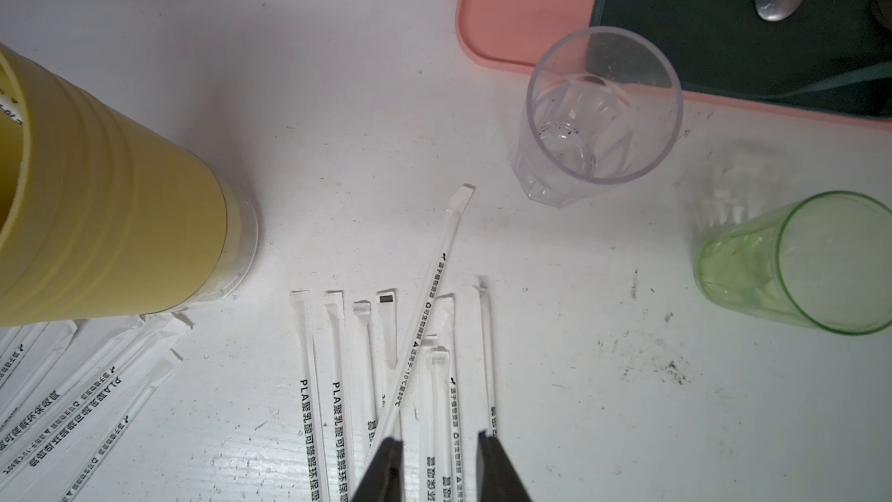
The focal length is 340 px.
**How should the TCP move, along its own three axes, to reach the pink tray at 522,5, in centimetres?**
Right by 7.0 centimeters, up by 14.1 centimeters, forward by 28.1 centimeters

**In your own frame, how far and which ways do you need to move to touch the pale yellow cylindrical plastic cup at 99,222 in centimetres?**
Left by 14.5 centimeters, up by 3.8 centimeters, forward by 7.2 centimeters

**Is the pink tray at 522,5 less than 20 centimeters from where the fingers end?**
No

